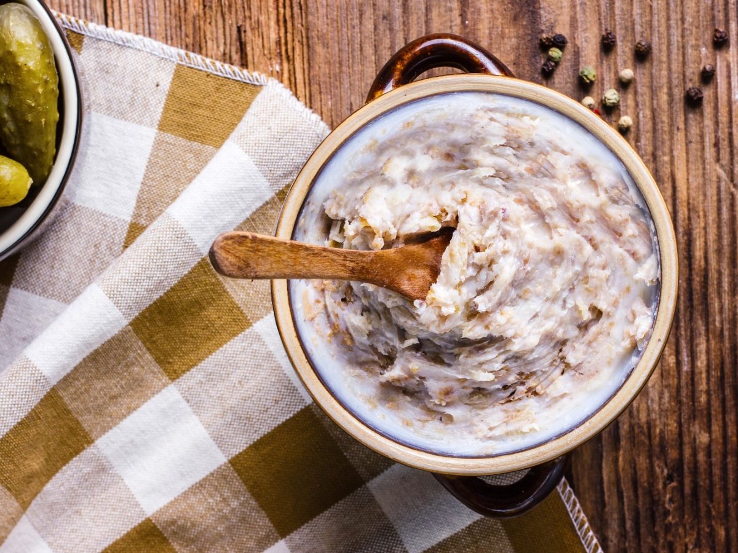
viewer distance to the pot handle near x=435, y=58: 342mm
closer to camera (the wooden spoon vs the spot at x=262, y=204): The wooden spoon
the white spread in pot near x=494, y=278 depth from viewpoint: 342mm
